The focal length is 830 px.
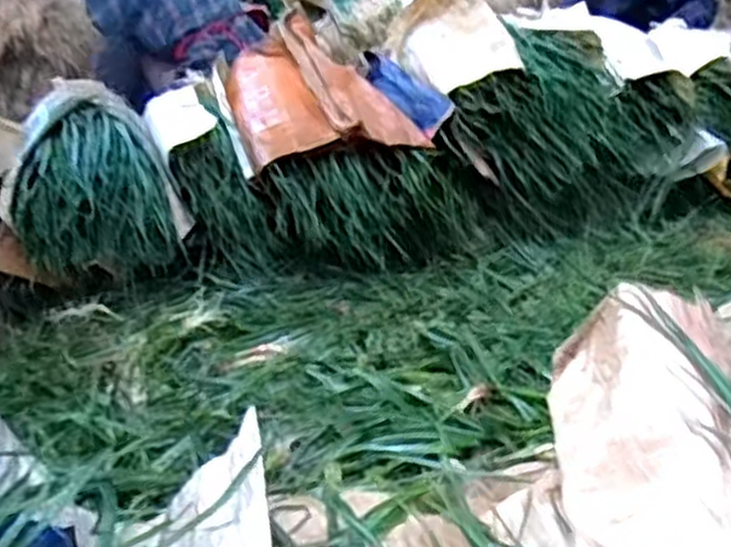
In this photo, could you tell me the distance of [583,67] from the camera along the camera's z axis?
6.063 feet

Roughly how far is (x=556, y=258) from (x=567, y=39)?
48.4cm

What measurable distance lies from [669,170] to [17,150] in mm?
1462

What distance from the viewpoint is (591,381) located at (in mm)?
905

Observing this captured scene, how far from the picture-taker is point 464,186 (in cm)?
181.5

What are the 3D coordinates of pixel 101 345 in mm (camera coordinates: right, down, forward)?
(-466, 127, 1470)

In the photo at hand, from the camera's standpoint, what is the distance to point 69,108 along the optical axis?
179.6 cm

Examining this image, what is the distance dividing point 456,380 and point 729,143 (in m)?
1.24

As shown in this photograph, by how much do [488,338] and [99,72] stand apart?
63.21 inches

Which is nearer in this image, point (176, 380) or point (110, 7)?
point (176, 380)

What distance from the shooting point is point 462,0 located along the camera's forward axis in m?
2.02

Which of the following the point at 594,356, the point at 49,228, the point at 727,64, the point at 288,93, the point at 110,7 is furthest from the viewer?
the point at 110,7

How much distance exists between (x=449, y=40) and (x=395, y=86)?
181 millimetres

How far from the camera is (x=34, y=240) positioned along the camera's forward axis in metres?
1.59

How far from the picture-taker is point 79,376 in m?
1.41

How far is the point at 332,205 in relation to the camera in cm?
167.5

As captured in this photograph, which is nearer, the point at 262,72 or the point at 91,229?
the point at 91,229

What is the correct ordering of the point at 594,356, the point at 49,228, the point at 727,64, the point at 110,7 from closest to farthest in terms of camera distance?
the point at 594,356 → the point at 49,228 → the point at 727,64 → the point at 110,7

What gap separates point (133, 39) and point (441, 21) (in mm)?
928

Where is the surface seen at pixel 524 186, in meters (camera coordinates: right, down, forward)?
(0.350, -0.190, 1.826)

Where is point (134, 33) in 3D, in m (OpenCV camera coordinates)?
(-0.662, -0.690, 2.398)

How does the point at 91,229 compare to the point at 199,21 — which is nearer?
the point at 91,229

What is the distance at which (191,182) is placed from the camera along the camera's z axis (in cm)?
167.8
